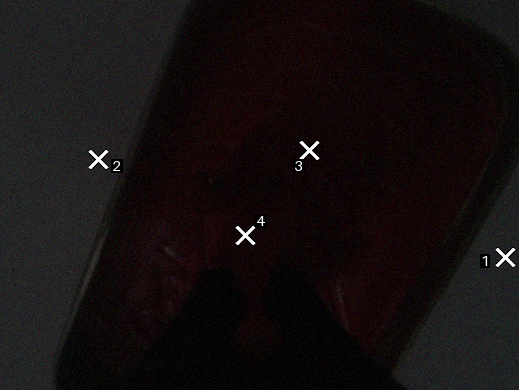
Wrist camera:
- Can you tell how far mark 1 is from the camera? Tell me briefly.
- Its depth is about 15.7 centimeters.
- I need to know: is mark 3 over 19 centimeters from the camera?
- No
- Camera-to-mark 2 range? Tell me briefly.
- It's 13.4 centimeters away.
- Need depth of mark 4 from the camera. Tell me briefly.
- I'd estimate 11.5 centimeters.
